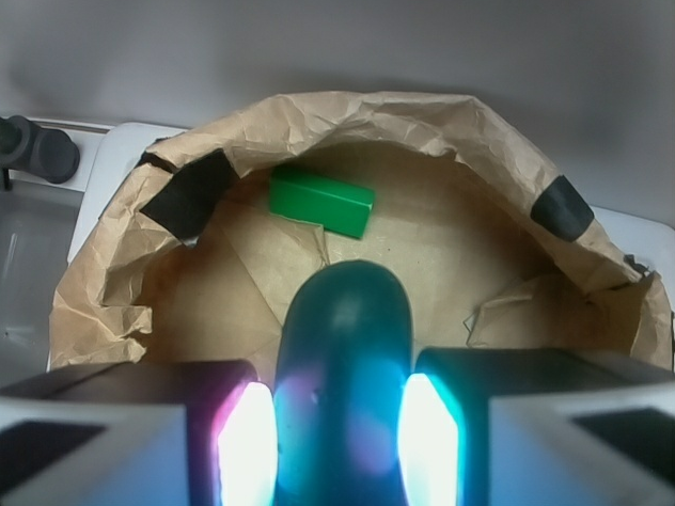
The photo places the point at (230, 36) at a depth of 150 mm.
Looking at the point at (551, 341) and the point at (53, 336), the one further back is the point at (551, 341).
From the lens, the point at (640, 87) is about 128 mm away.
Relative to the camera, the point at (29, 62) sits at a depth of 186 mm.
